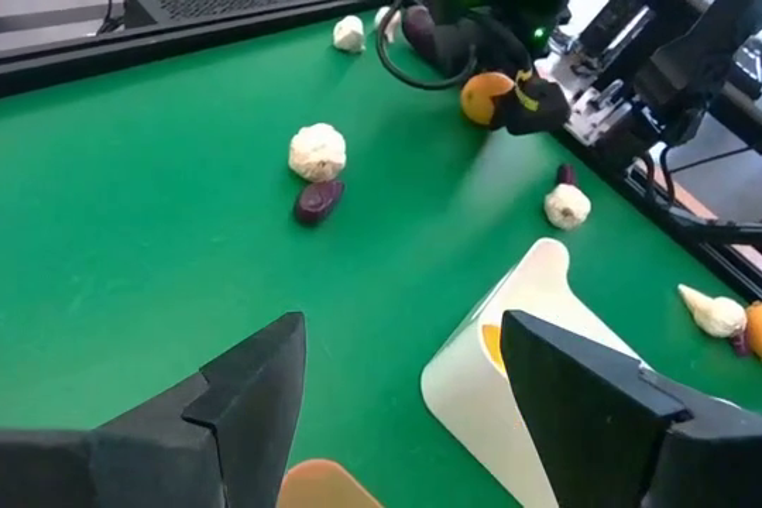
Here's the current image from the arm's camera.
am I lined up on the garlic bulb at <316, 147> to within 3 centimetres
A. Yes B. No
B.
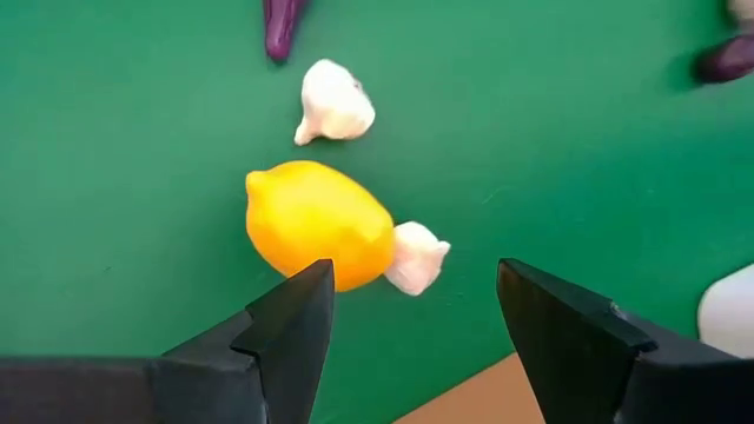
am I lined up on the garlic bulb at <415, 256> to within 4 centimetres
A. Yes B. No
A.
